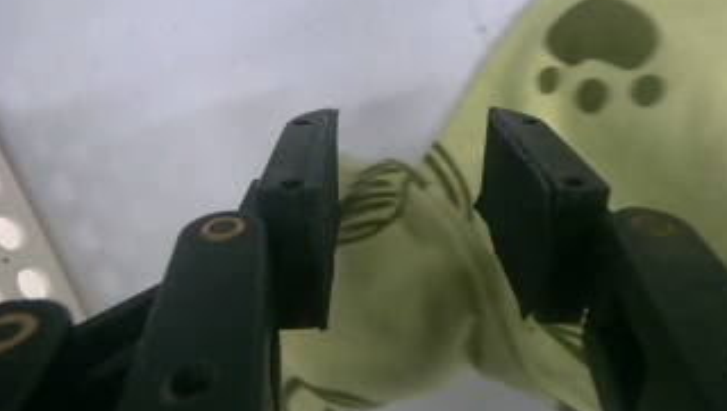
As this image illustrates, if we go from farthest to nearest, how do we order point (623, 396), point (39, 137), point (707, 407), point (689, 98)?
1. point (39, 137)
2. point (689, 98)
3. point (623, 396)
4. point (707, 407)

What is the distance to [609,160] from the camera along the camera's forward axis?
0.369 ft

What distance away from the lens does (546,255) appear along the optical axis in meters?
0.079

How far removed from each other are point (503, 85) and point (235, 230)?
80 millimetres

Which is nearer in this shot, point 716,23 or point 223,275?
point 223,275

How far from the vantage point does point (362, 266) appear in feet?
0.384

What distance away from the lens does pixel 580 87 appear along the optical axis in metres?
0.120

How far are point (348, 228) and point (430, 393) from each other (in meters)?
0.054

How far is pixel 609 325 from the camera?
0.242ft

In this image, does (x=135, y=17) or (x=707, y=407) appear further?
(x=135, y=17)

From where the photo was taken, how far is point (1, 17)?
0.132 metres

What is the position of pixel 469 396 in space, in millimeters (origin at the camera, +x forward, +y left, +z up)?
(135, -29, -52)

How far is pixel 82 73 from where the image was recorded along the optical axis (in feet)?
0.434

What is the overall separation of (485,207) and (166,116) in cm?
8.6

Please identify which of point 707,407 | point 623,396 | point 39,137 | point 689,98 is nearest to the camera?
point 707,407

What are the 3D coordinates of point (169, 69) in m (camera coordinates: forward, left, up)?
(0.130, 0.051, 0.036)

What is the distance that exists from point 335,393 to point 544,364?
5.3 centimetres

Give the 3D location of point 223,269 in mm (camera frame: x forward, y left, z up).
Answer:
(68, 19, -9)

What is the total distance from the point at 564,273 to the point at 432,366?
59 millimetres

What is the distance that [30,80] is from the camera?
0.134m

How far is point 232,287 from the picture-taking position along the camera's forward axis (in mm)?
65

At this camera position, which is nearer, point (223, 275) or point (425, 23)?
point (223, 275)

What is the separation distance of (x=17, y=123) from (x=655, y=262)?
0.153 metres
